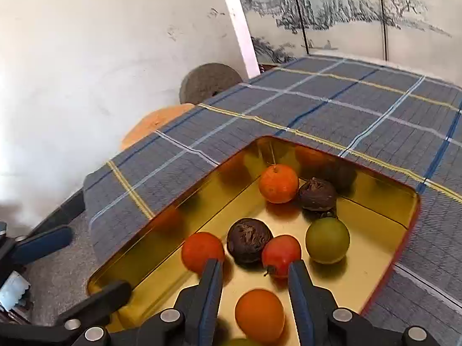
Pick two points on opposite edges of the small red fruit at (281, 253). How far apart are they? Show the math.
True size ≈ 3.3 cm
Edge pixels: (268, 272), (293, 237)
Size in the image = sqrt((293 - 268)^2 + (272 - 237)^2) = 43 px
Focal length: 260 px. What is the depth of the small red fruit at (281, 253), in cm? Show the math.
Distance from the camera = focal length * true size / size in the image = 260 * 3.3 / 43 = 20.0 cm
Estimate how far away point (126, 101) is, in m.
1.37
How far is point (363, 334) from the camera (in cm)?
6.4
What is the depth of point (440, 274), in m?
0.16
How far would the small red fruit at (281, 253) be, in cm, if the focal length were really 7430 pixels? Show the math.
Distance from the camera = focal length * true size / size in the image = 7430 * 3.3 / 43 = 570.2 cm
